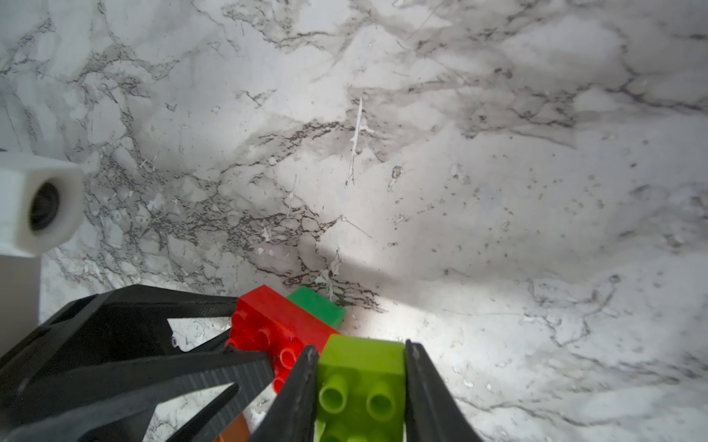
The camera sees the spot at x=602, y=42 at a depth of 105 mm.
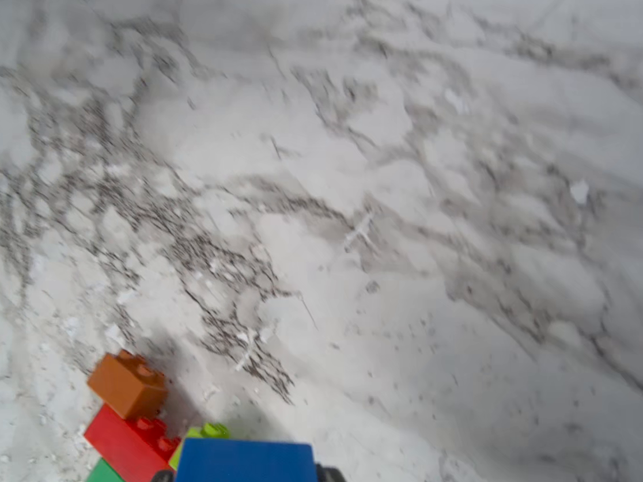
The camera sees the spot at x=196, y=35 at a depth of 328 mm.
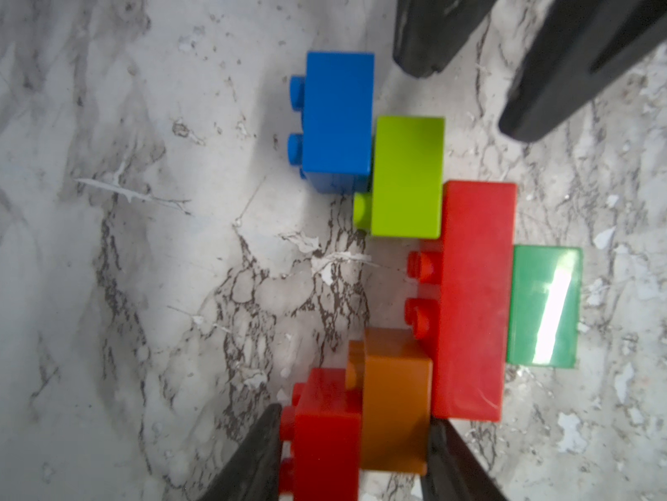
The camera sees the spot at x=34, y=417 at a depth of 123 mm.
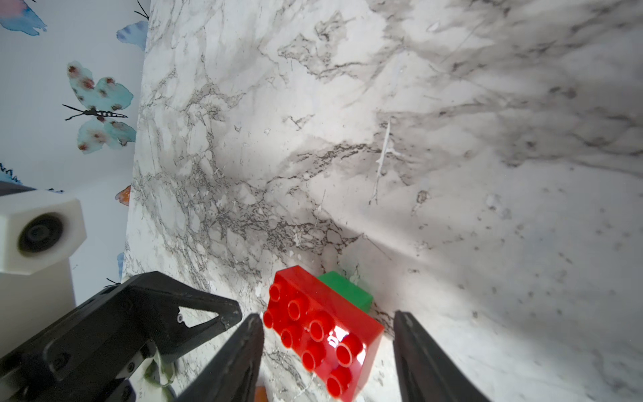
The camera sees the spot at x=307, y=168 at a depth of 172 mm.
